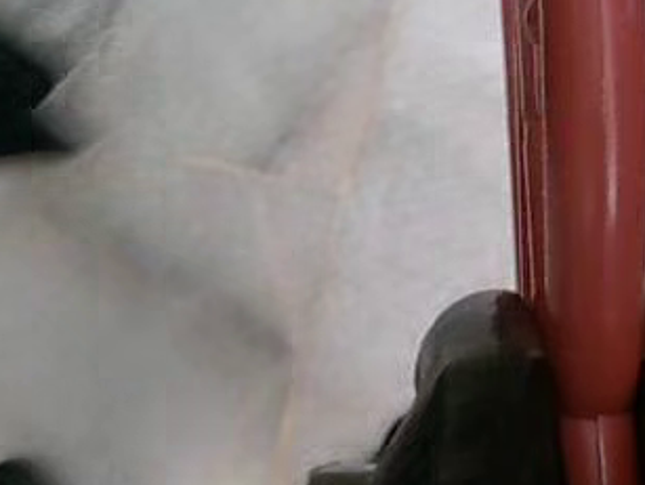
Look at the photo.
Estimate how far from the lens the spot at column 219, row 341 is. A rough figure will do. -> 647 millimetres
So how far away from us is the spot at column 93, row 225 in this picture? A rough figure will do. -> 671 millimetres
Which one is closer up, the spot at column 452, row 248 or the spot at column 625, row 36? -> the spot at column 625, row 36
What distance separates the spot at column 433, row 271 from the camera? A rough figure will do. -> 616 millimetres
